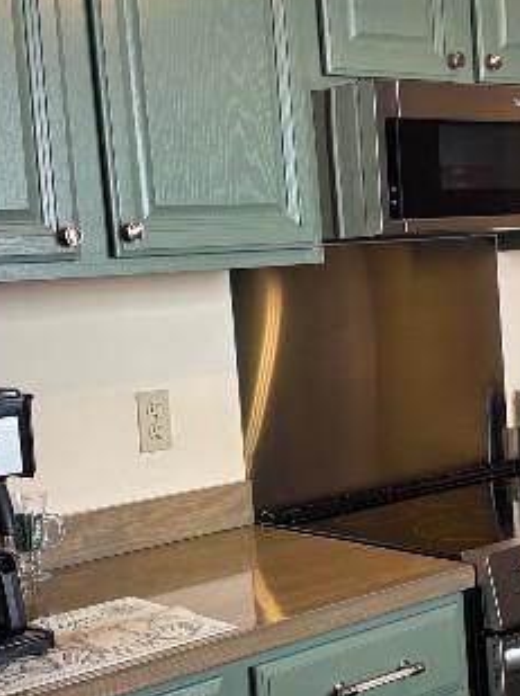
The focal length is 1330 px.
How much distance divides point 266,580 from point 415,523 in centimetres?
45

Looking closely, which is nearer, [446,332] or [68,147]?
[68,147]

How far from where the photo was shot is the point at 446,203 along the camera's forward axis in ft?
8.37

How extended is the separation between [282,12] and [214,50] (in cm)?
17

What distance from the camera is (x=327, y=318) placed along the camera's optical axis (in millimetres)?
2853

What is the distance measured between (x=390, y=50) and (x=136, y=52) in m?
0.58

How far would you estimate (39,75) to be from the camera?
2.14m

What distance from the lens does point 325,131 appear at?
2497 millimetres

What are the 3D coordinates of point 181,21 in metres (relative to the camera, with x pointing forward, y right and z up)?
(2.30, -0.13, 0.55)

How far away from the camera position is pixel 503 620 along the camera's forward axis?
2.19 m

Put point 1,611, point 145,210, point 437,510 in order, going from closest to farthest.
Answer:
point 1,611 → point 145,210 → point 437,510

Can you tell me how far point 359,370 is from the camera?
2.90 metres

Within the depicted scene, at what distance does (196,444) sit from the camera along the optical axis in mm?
2689

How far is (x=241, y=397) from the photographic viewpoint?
275cm

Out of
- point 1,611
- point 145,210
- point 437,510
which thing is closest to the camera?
point 1,611

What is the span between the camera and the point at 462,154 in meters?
2.58

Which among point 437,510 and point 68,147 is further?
point 437,510

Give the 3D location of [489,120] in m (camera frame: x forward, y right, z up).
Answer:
(2.61, 0.45, 0.45)

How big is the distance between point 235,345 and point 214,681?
97 cm

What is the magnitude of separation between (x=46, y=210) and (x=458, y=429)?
51.5 inches

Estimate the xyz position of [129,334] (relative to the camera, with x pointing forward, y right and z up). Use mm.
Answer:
(2613, -249, 25)

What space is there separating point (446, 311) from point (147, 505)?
2.99 ft
